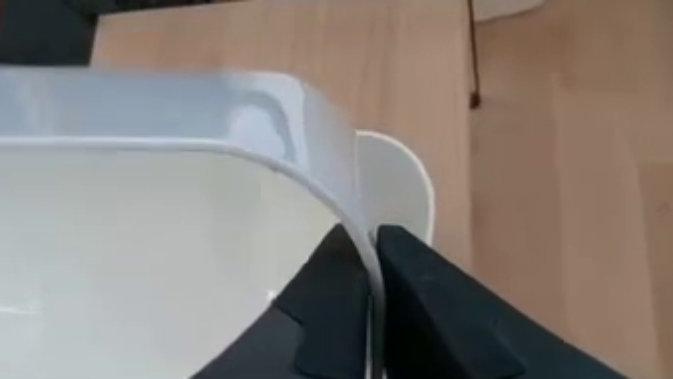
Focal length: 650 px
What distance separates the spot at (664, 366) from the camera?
37.2 cm
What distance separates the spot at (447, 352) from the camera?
7.0 cm
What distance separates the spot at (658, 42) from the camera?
42.0 cm
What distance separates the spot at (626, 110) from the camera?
41.4 cm
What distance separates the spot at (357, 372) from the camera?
6.4 cm
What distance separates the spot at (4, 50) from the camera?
154.2 cm
